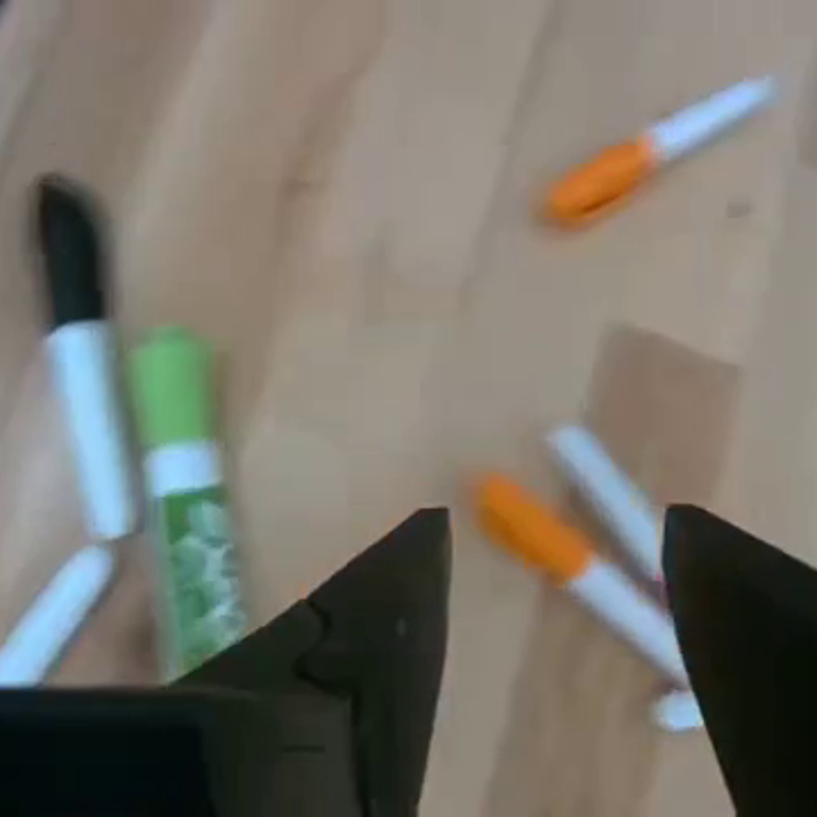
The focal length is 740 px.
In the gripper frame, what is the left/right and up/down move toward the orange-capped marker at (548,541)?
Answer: Right 0.3cm, then down 4.2cm.
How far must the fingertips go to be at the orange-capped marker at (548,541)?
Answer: 8.6cm.
